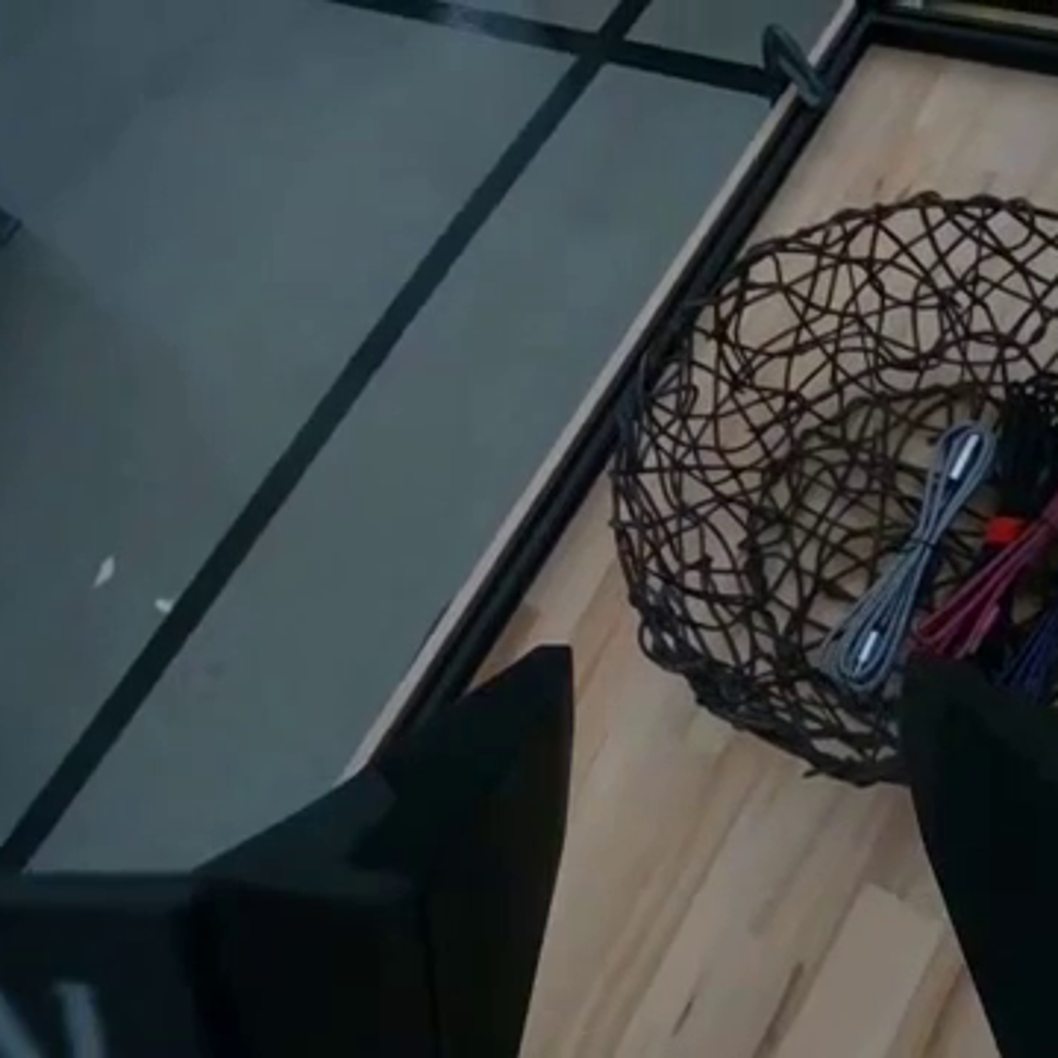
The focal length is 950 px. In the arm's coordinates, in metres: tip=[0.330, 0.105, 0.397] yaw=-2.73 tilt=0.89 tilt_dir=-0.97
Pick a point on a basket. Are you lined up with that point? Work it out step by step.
Basket: at (956, 483)
Going straight down, the gripper lands at: (889, 984)
Error right in the picture ≈ 0.065 m
Error up in the picture ≈ 0.243 m
Picture right, in the arm's axes = (cos(yaw), sin(yaw)) = (cos(-2.73), sin(-2.73)) = (-0.916, -0.400)
Picture up, in the arm's axes = (-sin(yaw), cos(yaw)) = (0.400, -0.916)
Move = error right × picture right + error up × picture up = 0.065 × (-0.916, -0.400) + 0.243 × (0.400, -0.916) = (0.038, -0.249) m
Goal = tip + move = (0.330, 0.105) + (0.038, -0.249) = (0.368, -0.144) m
Length of the move = √(0.038² + (-0.249)²) = 0.252 m
Lined up (within 0.02 m)? 0.252 ≥ 0.02, so no
